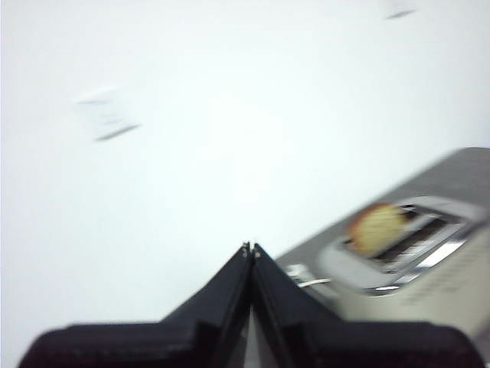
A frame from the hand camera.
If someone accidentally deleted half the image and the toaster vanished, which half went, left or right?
right

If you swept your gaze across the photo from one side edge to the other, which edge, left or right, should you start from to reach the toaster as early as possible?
right

